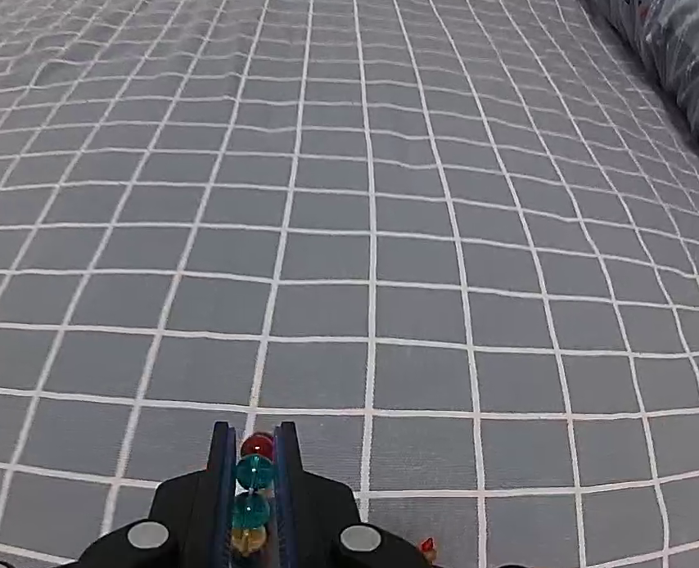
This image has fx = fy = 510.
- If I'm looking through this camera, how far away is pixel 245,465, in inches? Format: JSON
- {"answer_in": 4.4}
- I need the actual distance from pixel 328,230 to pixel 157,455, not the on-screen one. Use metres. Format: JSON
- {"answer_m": 0.154}
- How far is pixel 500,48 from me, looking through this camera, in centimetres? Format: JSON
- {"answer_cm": 48.8}
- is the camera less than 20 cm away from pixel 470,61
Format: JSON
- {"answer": false}
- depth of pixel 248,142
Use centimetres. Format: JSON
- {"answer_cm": 33.1}
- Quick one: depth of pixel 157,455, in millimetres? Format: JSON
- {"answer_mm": 184}
